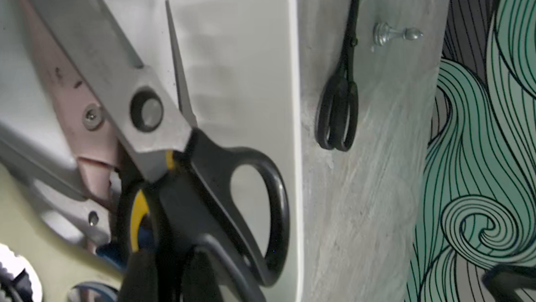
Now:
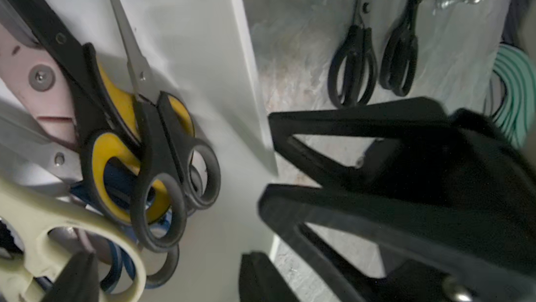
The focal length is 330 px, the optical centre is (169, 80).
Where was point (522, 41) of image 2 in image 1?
[460, 54]
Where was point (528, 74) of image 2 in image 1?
[469, 88]
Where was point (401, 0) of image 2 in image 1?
[335, 45]
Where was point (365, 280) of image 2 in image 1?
out of view
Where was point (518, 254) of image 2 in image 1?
out of view
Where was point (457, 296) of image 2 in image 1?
out of view
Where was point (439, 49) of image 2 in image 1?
[381, 86]
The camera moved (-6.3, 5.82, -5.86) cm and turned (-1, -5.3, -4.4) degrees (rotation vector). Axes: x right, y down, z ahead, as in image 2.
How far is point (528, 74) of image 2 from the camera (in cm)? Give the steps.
Match in image 1: (469, 88)
Lens distortion: small
With the camera's turn undone = (469, 88) rotated by (1, 5.3, 4.4) degrees = (528, 109)
Parallax in y = 109 - 74 = 35 px
Pixels from centre = 109 - 80 = 29 px
Depth = (focal length · move down - pixels from centre · move ahead) / parallax = (330 · 5.82 - 29 · (-5.86)) / 35 = (1920.6 - (-169.94)) / 35 = 2090.54 / 35 = 59.7 cm
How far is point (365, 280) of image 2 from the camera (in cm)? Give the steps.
Match in image 1: out of view, so can't triangulate
Estimated depth ≈ 13.5 cm
